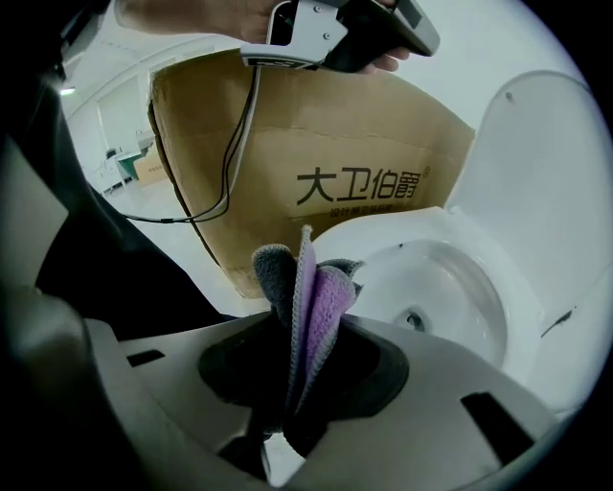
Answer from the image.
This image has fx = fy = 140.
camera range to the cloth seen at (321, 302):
8.1 cm
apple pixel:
no apple in view
